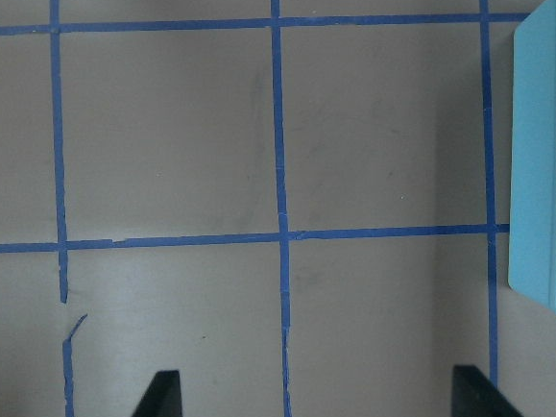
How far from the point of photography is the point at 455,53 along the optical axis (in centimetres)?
49.8

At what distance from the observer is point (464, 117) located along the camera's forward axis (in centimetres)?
50.0

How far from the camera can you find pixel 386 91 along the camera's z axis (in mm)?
498

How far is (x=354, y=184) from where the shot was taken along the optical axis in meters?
0.50

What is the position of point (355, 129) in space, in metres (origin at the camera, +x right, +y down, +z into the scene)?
(0.087, -0.089, 0.498)

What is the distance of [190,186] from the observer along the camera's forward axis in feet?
1.63

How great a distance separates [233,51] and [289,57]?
0.203 ft

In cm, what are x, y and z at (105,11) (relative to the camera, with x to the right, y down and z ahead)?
(-18.9, -21.6, 49.0)

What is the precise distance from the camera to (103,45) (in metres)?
0.49

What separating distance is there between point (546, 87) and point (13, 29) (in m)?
0.56

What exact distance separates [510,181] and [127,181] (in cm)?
43.2

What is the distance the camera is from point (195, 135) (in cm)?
49.5

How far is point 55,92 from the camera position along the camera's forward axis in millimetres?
491

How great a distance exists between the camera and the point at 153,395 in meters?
0.13

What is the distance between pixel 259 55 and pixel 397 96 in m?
0.16

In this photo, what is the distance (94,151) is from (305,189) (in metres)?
0.24

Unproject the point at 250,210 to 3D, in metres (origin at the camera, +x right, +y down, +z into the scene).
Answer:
(-0.031, 0.003, 0.497)

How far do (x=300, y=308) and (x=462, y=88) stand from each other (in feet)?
1.01
